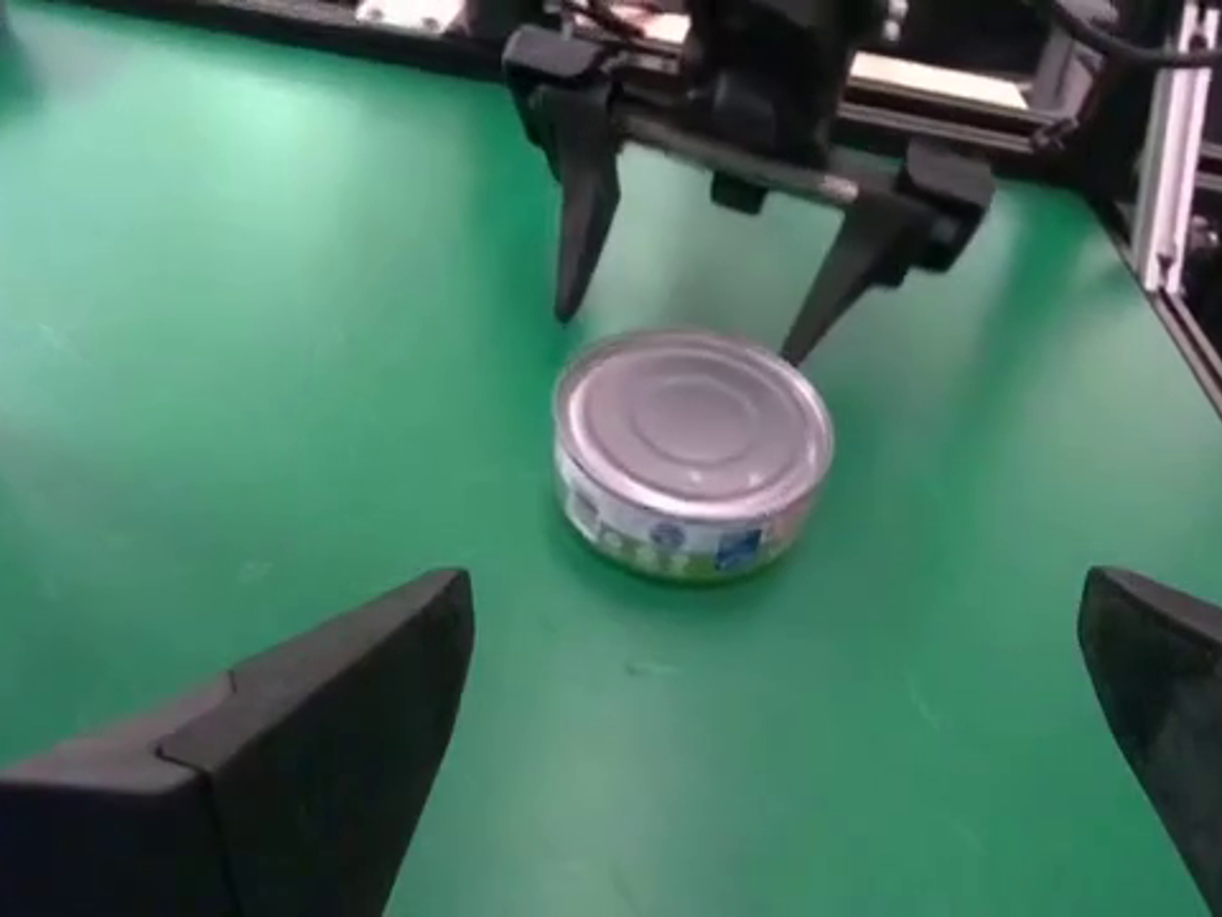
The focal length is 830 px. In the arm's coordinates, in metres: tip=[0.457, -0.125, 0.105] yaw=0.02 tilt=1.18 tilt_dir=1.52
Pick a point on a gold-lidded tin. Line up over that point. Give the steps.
Gold-lidded tin: pixel (696, 436)
Going straight down, the gripper lands at: (673, 913)
Gap right in the picture: about -0.003 m
Gap up in the picture: about 0.121 m
Picture right, in the arm's axes = (cos(yaw), sin(yaw)) = (cos(0.02), sin(0.02)) = (1.000, 0.020)
Picture up, in the arm's axes = (-sin(yaw), cos(yaw)) = (-0.020, 1.000)
Move = gap right * picture right + gap up * picture up = -0.003 * (1.000, 0.020) + 0.121 * (-0.020, 1.000) = (-0.005, 0.121) m
Target = tip + move = (0.457, -0.125) + (-0.005, 0.121) = (0.452, -0.004) m
Length of the move = sqrt((-0.005)^2 + 0.121^2) = 0.121 m
Already lined up (within 0.02 m)? 0.121 >= 0.02, so no
